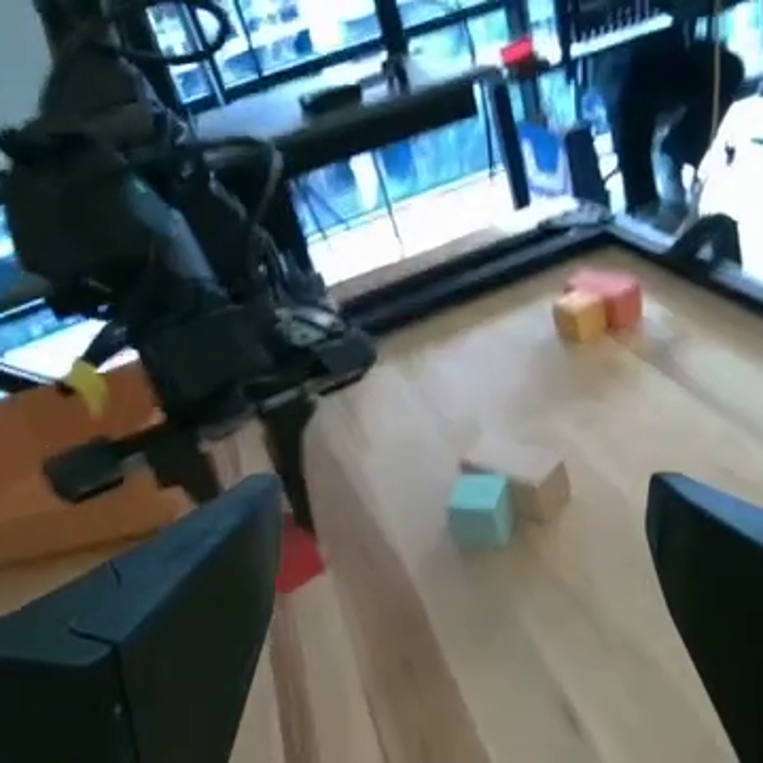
Q1. Suppose you tipped the photo onto its side so its top edge faced right. Which of the block at (533,469) or the orange cube at (609,285) would sit nearer the left edge?
Options: the block | the orange cube
A1. the block

Q2. Is it true that the orange cube at (609,285) is closer to the camera than the teal cube at (482,505)?
Options: no | yes
A2. no

Q3. If the arm must stay on the far side of the orange cube at (609,285) from the teal cube at (482,505), which side of the orange cube at (609,285) should it be on, left or right?
Options: right | left
A3. right

Q4. Dragging the mouse pointer from the teal cube at (482,505) to the orange cube at (609,285) in this image, which way would it move, left or right?
Options: right | left
A4. right

